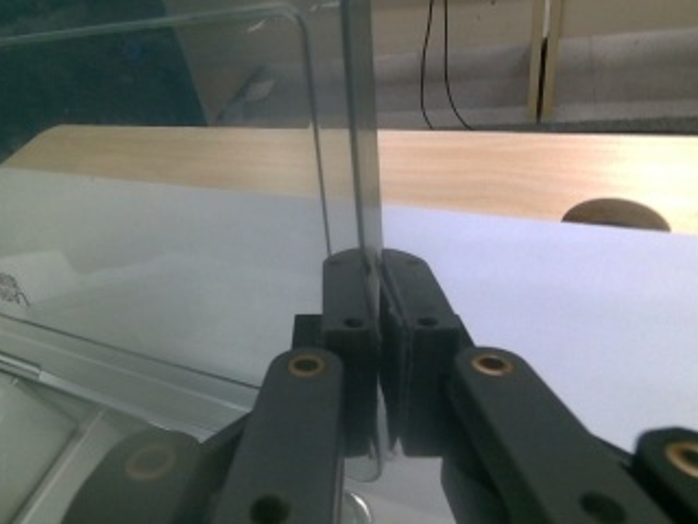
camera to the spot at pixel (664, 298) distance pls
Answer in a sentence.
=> The z-distance from the camera to the spot at pixel (664, 298) is 19.4 cm.
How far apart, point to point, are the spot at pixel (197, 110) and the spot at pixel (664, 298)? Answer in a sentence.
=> The spot at pixel (197, 110) and the spot at pixel (664, 298) are 19.0 cm apart.
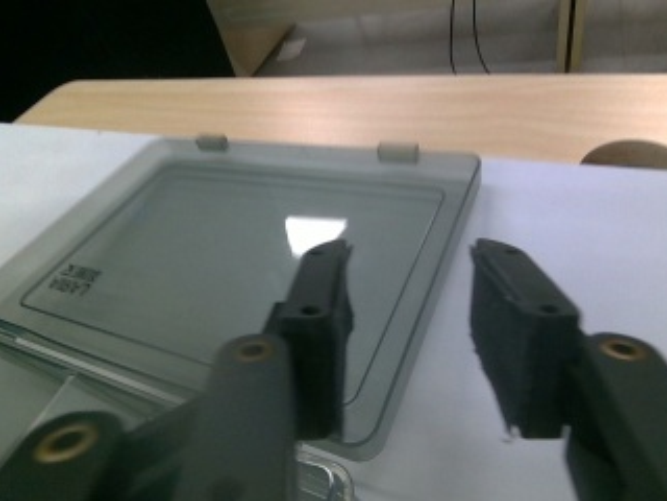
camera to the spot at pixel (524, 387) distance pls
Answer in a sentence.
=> The z-distance from the camera to the spot at pixel (524, 387) is 6.9 cm.
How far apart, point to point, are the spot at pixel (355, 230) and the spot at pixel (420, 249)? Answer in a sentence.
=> The spot at pixel (355, 230) and the spot at pixel (420, 249) are 3.3 cm apart.
